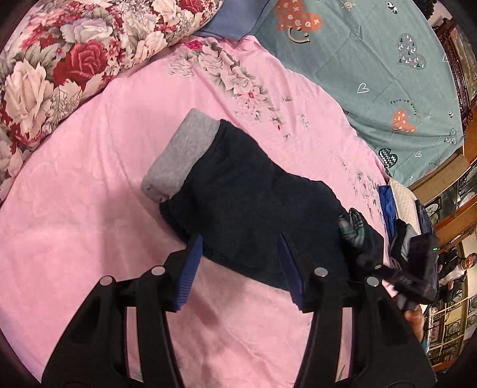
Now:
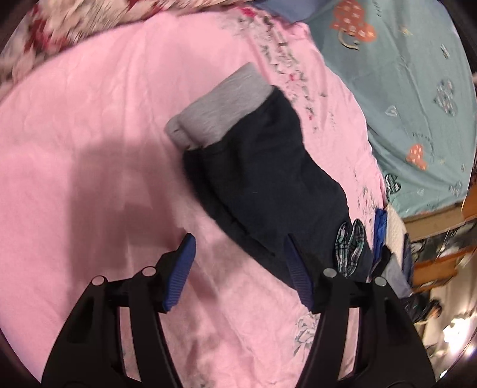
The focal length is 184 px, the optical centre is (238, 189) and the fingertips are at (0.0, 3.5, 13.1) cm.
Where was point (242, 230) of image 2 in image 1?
[223, 257]
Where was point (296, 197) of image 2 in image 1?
[269, 212]
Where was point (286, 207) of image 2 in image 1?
[259, 224]
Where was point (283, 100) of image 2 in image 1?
[232, 131]
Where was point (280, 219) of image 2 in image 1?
[257, 237]
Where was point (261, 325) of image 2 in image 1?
[268, 332]
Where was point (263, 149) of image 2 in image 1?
[221, 183]
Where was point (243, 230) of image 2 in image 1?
[224, 257]
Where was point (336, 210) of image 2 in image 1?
[324, 208]
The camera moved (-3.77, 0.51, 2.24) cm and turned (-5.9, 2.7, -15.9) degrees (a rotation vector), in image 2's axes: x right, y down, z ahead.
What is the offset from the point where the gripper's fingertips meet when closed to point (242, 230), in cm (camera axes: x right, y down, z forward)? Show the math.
Same point in image 1: (223, 257)
Lens distortion: small
Corrected for the turn = (223, 257) rotated by (5.9, -2.7, 15.9) degrees = (200, 229)
Parallax in x = 200 - 242 = -42 px
Pixels from centre = 200 - 238 = -38 px
Depth = (focal length * move right - pixels from centre * move ahead) / parallax = (184 * (-3.77) - (-38) * 2.24) / (-42) = (-693.68 - (-85.12)) / (-42) = -608.56 / (-42) = 14.5 cm
Right of the camera = (x - centre x) * depth / focal length = (242 - 238) * 14.5 / 184 = 0.3 cm
Down from the camera = (y - centre y) * depth / focal length = (230 - 189) * 14.5 / 184 = 3.2 cm
From the fingertips = (right, down, depth) - fingertips = (0.3, 3.2, 14.5) - (0.0, 3.5, 13.1) = (0.3, -0.3, 1.4) cm
Between the fingers? maybe
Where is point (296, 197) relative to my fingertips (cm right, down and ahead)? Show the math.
Same point in image 1: (269, 212)
Lens distortion: small
Corrected for the turn = (269, 212) rotated by (5.9, -2.7, 15.9) degrees = (255, 199)
Parallax in x = 255 - 296 = -41 px
Pixels from centre = 255 - 238 = 17 px
Depth = (focal length * move right - pixels from centre * move ahead) / parallax = (184 * (-3.77) - 17 * 2.24) / (-41) = (-693.68 - 38.08) / (-41) = -731.76 / (-41) = 17.8 cm
Right of the camera ≈ 5.9 cm
Down from the camera ≈ 0.8 cm
From the fingertips = (right, down, depth) - fingertips = (5.9, 0.8, 17.8) - (0.0, 3.5, 13.1) = (5.9, -2.7, 4.7) cm
Between the fingers? no
